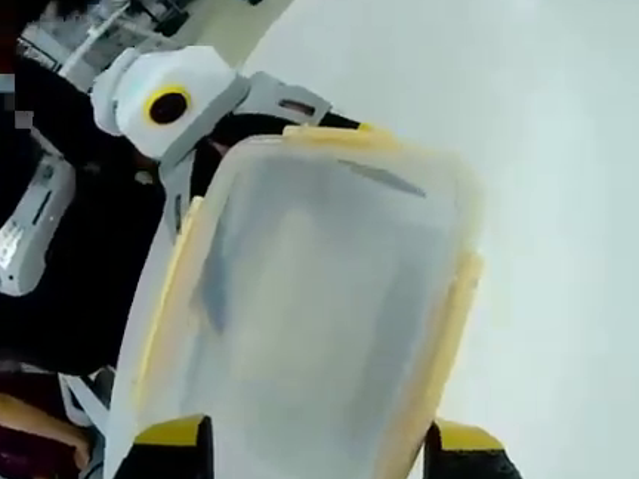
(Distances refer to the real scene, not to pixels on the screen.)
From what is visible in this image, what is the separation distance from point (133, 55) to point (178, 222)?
125 mm

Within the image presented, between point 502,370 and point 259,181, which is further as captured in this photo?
point 259,181

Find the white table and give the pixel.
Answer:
(596,150)

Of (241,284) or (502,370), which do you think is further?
(241,284)

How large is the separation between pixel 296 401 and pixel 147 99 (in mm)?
208

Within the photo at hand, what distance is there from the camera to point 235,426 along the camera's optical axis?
0.19 m

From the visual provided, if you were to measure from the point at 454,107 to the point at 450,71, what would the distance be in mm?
49

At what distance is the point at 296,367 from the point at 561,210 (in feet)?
0.70

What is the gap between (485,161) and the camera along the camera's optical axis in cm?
20.0

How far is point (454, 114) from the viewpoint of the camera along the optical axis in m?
0.22

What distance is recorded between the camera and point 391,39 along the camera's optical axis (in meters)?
0.28

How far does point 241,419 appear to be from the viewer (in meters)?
0.19

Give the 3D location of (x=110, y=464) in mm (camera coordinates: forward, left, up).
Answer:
(219, 237, -238)

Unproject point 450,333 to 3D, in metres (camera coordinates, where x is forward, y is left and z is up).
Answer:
(0.100, -0.046, -0.032)

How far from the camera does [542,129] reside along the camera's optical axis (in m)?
0.19

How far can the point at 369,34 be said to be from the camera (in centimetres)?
29.3

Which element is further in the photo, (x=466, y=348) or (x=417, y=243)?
(x=417, y=243)

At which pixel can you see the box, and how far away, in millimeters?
(308, 342), 199 millimeters

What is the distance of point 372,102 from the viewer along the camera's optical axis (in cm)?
25.2
